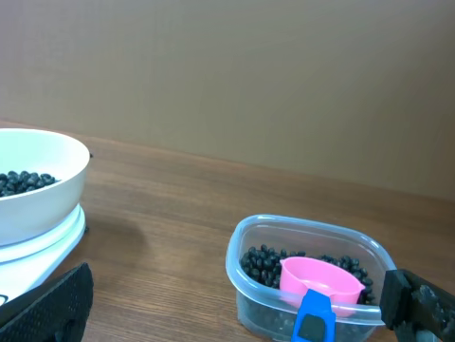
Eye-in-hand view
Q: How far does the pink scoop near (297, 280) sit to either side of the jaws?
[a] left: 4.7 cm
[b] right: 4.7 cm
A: b
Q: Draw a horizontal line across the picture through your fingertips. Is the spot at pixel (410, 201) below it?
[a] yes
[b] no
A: b
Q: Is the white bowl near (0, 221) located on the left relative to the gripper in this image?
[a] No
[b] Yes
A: b
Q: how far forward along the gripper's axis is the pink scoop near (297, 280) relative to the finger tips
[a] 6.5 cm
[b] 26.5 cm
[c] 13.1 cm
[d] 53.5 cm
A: c
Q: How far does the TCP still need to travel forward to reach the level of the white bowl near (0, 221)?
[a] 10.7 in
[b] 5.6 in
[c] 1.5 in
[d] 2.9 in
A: b
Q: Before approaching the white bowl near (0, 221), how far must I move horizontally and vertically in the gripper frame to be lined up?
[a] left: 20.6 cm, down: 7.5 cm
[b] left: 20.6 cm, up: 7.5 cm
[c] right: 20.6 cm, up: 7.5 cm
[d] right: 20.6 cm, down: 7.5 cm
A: a
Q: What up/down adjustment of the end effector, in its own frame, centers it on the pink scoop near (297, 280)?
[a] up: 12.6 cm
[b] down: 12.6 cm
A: b
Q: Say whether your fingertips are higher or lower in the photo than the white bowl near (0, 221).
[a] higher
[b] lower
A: b
